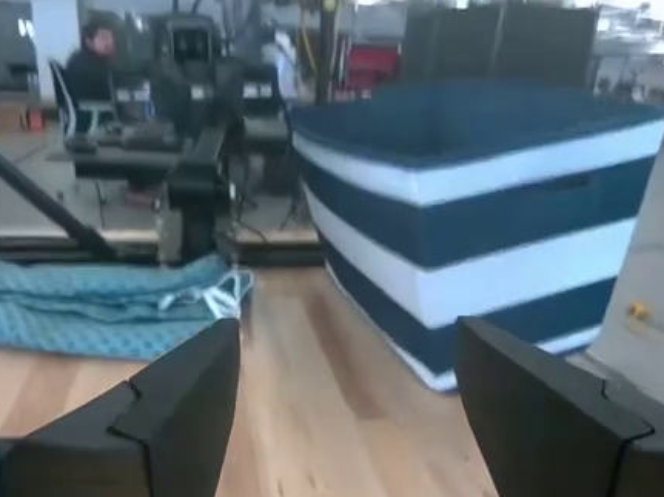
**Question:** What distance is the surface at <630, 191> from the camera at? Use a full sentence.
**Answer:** In this image, the depth of the surface at <630, 191> is roughly 48.4 centimeters.

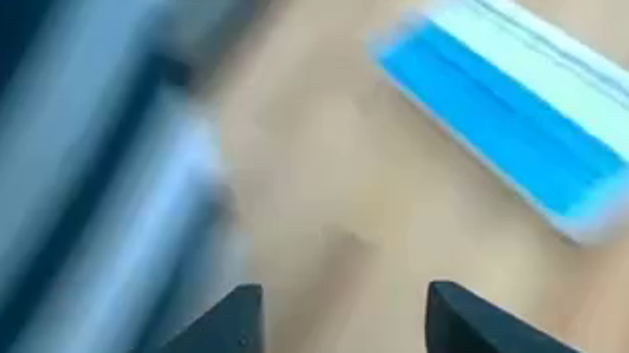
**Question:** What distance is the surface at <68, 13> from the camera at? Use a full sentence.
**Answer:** In this image, the depth of the surface at <68, 13> is roughly 23.0 centimeters.

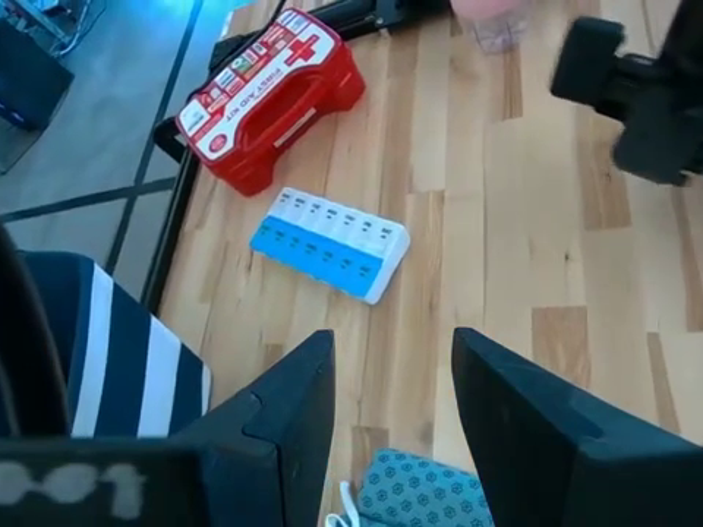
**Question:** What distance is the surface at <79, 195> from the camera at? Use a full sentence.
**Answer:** In this image, the depth of the surface at <79, 195> is roughly 256.7 centimeters.

